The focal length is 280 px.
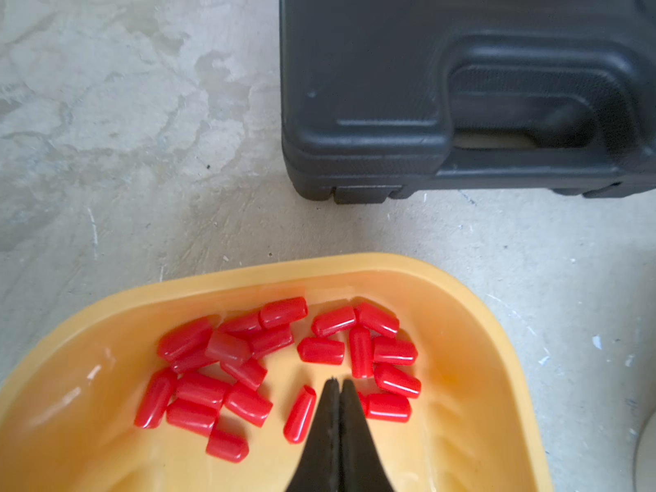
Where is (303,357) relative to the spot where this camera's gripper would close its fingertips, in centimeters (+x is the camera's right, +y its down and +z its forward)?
(-1.7, 0.3, 4.2)

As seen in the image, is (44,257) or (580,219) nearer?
(44,257)

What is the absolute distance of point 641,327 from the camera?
0.164 metres

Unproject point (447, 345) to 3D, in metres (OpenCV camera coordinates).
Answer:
(0.052, 0.039, 0.116)

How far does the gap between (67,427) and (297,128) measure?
0.419ft

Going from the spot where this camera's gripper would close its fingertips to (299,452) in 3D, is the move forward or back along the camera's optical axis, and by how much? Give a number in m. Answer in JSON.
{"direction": "forward", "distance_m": 0.044}

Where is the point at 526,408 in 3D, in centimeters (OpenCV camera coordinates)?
(6.5, 4.9, 8.7)

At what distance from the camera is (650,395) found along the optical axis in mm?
157

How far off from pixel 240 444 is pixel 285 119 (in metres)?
0.139

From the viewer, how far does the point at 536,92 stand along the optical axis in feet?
0.423

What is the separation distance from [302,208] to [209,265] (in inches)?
2.34

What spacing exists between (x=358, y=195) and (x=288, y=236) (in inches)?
1.81

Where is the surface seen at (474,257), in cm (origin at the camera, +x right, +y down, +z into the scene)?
(9.1, 0.6, 16.5)

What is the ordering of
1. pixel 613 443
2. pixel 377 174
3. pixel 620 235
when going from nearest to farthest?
pixel 377 174 < pixel 613 443 < pixel 620 235

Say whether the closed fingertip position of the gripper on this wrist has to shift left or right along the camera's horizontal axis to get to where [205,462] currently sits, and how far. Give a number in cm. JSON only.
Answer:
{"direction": "left", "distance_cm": 6.4}

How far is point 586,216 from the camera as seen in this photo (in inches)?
6.89

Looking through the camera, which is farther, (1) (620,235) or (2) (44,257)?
(1) (620,235)

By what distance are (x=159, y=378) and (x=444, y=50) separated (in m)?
0.188

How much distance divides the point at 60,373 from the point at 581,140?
242 millimetres

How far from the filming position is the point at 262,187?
165 mm

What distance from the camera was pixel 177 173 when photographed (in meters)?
0.165

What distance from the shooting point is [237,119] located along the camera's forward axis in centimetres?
17.3

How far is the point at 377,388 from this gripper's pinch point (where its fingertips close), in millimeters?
56

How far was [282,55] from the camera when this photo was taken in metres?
0.114

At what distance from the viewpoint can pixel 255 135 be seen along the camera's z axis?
0.172 meters

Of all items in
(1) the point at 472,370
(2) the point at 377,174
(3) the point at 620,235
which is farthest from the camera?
(3) the point at 620,235

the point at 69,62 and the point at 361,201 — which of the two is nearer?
the point at 361,201
